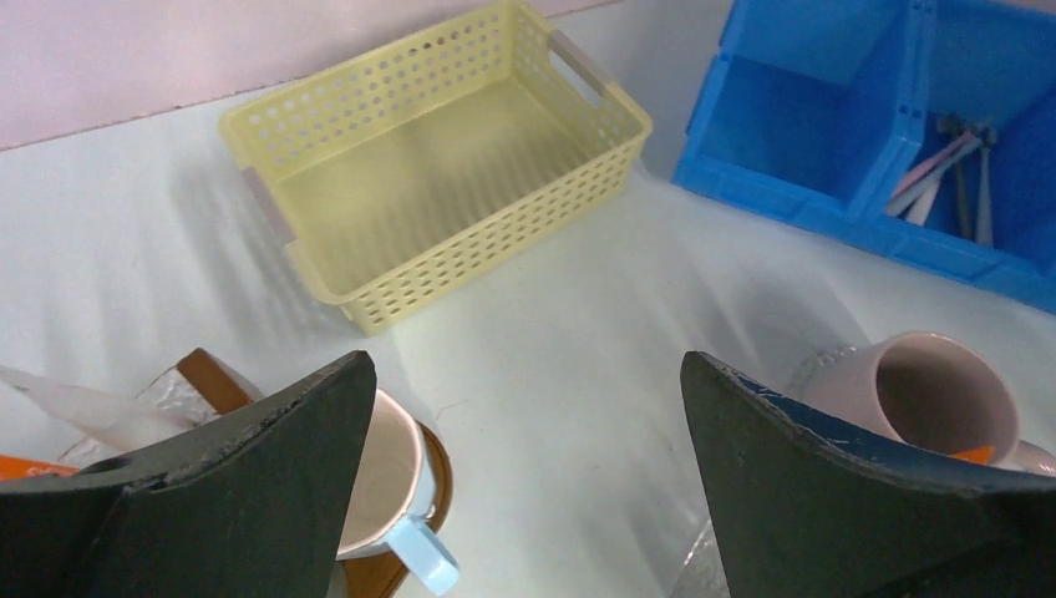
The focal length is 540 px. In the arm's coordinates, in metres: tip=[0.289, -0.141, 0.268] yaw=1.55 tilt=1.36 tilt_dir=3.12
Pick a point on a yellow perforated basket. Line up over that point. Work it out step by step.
Yellow perforated basket: pixel (424, 156)
Spot straight below the gripper: (523, 501)
Offset right in the picture ≈ -0.098 m
Offset up in the picture ≈ 0.315 m
Picture right, in the arm's axes = (cos(yaw), sin(yaw)) = (cos(1.55), sin(1.55)) = (0.021, 1.000)
Picture up, in the arm's axes = (-sin(yaw), cos(yaw)) = (-1.000, 0.021)
Move = offset right · picture right + offset up · picture up = -0.098 · (0.021, 1.000) + 0.315 · (-1.000, 0.021) = (-0.317, -0.091) m
Target = tip + move = (0.289, -0.141) + (-0.317, -0.091) = (-0.028, -0.232) m
Distance to move = √((-0.317)² + (-0.091)²) = 0.330 m
Lined up before moving (within 0.02 m)? 0.330 ≥ 0.02, so no
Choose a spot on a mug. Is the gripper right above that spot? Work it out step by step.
Mug: pixel (394, 488)
Spot straight below the gripper: (523, 501)
Offset right in the picture ≈ -0.063 m
Offset up in the picture ≈ -0.012 m, ignoring height (the point only appears above the landing spot because of the viewpoint)
Picture right, in the arm's axes = (cos(yaw), sin(yaw)) = (cos(1.55), sin(1.55)) = (0.021, 1.000)
Picture up, in the arm's axes = (-sin(yaw), cos(yaw)) = (-1.000, 0.021)
Move = offset right · picture right + offset up · picture up = -0.063 · (0.021, 1.000) + (-0.012) · (-1.000, 0.021) = (0.011, -0.063) m
Target = tip + move = (0.289, -0.141) + (0.011, -0.063) = (0.300, -0.204) m
Distance to move = √(0.011² + (-0.063)²) = 0.064 m
Lined up (within 0.02 m)? 0.064 ≥ 0.02, so no
